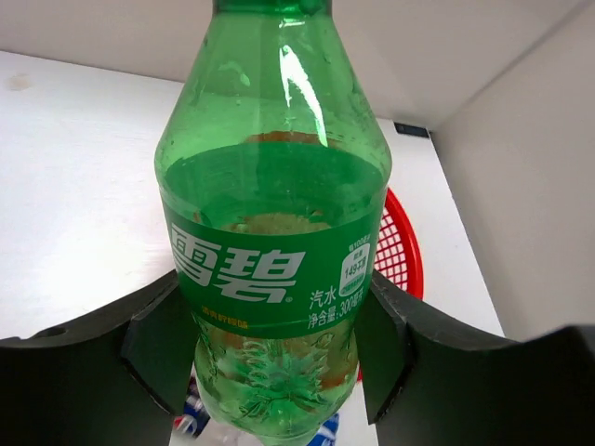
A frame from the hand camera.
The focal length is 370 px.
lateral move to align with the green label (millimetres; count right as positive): -3
